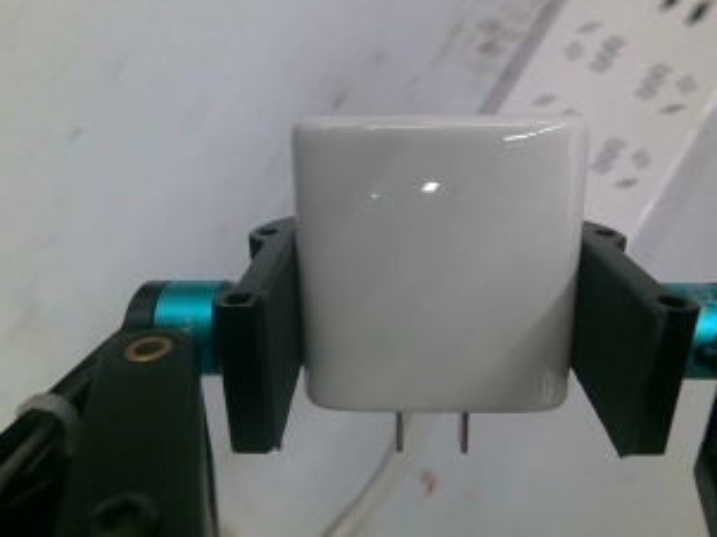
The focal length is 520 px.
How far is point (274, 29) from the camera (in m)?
0.283
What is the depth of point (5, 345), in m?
0.277
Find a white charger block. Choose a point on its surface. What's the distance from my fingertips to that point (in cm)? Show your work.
Where the fingertips would meet: at (428, 286), depth ~ 11.4 cm
White charger block: at (442, 198), depth ~ 8.8 cm
Forward = object depth - fingertip depth = 8.8 - 11.4 = -2.6 cm
Right of the fingertips ~ 0.0 cm
Down from the fingertips ~ -1.7 cm
Total distance = sqrt(forward**2 + right**2 + down**2) = sqrt((-2.6)**2 + 0.0**2 + (-1.7)**2) = 3.1 cm
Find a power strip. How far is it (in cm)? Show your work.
Pixel: (656, 29)
Edges: (556, 21), (706, 116)
Size in pixels = sqrt((706 - 556)**2 + (116 - 21)**2) = 178 px
Actual size ~ 8.6 cm
Depth = focal length * actual size / size in pixels = 520 * 8.6 / 178 = 25.1 cm
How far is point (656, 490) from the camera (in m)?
0.261
